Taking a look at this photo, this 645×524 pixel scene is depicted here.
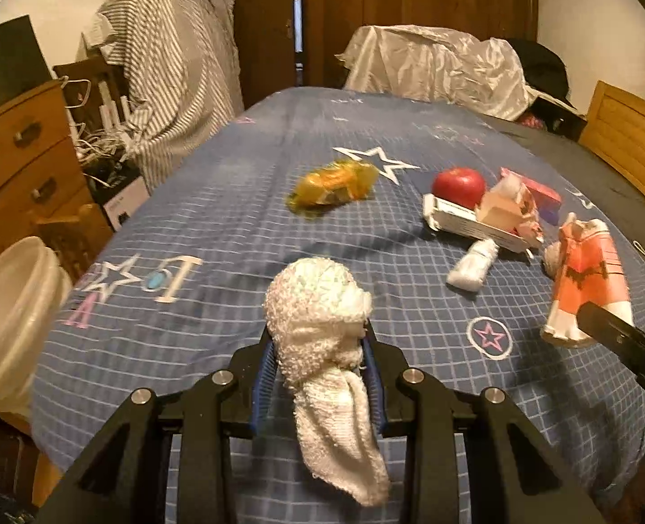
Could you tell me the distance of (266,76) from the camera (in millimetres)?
1995

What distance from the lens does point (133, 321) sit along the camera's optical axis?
0.17m

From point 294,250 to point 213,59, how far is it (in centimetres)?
175.5

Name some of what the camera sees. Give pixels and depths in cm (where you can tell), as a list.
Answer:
- white sock (321,344): 9.3 cm
- apple (459,182): 28.9 cm
- white box (473,223): 24.4 cm
- rolled tissue (473,268): 20.7 cm
- yellow wrapper (332,183): 29.6 cm
- white bin (1,317)

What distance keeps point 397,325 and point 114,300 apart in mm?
232

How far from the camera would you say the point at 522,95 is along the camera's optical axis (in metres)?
1.06

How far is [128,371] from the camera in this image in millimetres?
140

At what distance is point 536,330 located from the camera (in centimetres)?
17.5

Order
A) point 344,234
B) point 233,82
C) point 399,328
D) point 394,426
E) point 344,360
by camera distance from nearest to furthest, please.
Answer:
1. point 394,426
2. point 344,360
3. point 399,328
4. point 344,234
5. point 233,82

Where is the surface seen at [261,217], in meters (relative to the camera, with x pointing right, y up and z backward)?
(-0.067, 0.048, -0.293)

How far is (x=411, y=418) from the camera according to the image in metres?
0.06

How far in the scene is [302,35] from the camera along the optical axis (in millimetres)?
1723

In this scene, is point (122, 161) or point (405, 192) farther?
point (122, 161)

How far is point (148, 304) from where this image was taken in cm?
18.7

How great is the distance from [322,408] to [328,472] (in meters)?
0.03

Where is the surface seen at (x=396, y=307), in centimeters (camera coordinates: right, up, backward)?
(5.5, -3.4, -19.9)

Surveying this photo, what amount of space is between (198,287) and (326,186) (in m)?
0.17

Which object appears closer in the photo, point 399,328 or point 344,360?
point 344,360
